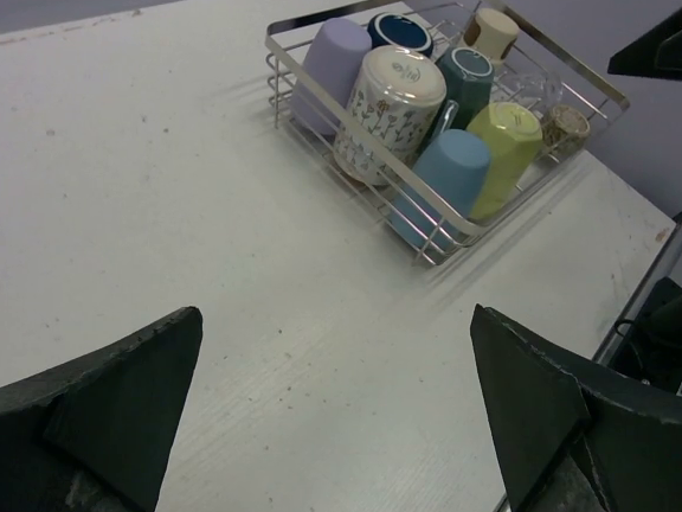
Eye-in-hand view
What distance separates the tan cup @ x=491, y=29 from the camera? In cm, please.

About 62.0 cm

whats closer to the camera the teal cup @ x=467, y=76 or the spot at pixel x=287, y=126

The teal cup @ x=467, y=76

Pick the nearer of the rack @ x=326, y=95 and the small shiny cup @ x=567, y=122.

The rack

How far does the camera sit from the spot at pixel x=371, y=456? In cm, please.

About 37.6 cm

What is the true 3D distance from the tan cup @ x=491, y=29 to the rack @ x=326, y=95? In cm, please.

About 31.9 cm

